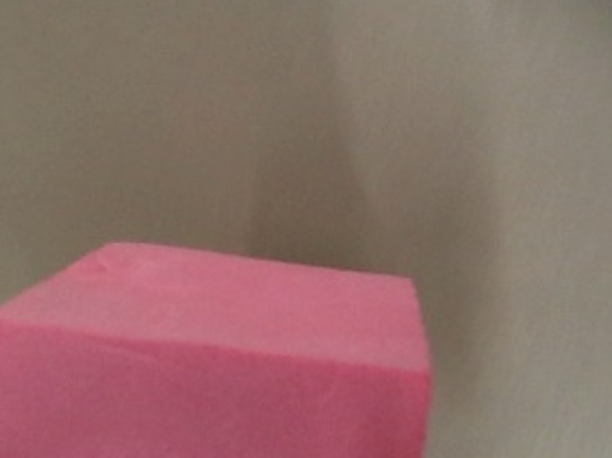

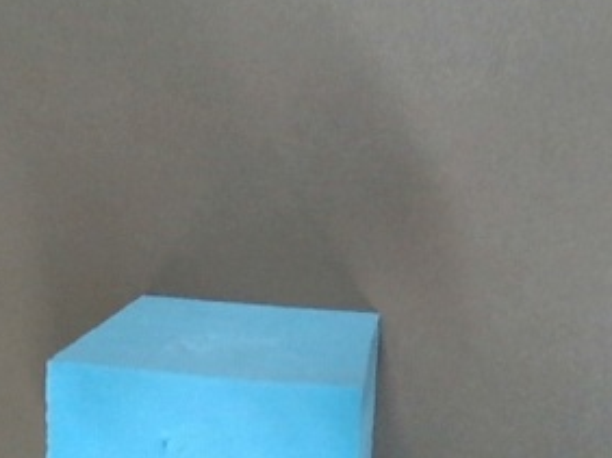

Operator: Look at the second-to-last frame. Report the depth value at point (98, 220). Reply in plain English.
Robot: Point (98, 220) is at a depth of 19.0 cm.
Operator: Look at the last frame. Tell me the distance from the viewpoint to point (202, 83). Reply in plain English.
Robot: Point (202, 83) is at a depth of 20.7 cm.
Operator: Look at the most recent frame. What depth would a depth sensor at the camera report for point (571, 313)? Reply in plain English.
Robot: The z-distance from the camera to point (571, 313) is 20.1 cm.
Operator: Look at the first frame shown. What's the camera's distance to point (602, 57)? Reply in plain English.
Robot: Relative to the camera, point (602, 57) sits at a depth of 17.2 cm.
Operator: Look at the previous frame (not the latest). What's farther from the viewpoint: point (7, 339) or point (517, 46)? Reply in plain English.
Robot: Of the pair point (7, 339) and point (517, 46), the one farther out is point (517, 46).
